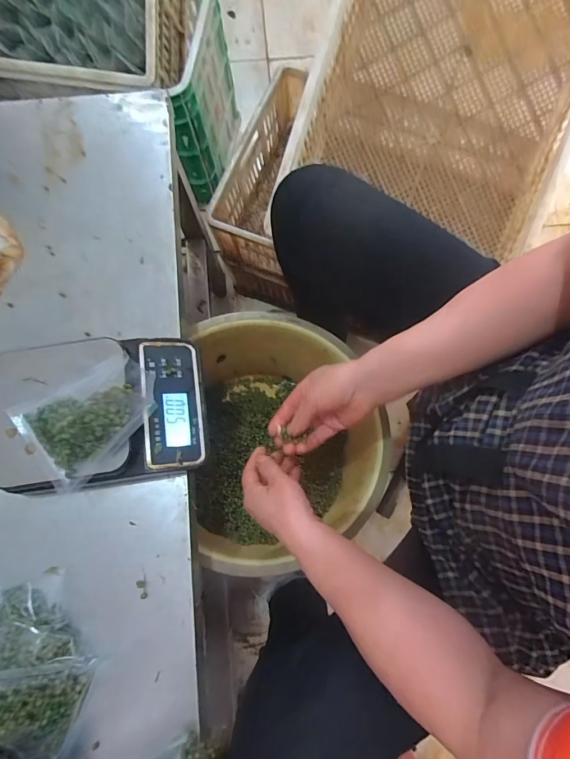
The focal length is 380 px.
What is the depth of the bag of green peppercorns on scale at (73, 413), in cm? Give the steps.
Edge pixels: (25, 445), (156, 377)
True size ≈ 14.2 cm
Size in the image = √((156 - 25)² + (445 - 377)²) = 148 px
Distance = focal length · true size / size in the image = 380 · 14.2 / 148 = 36.5 cm
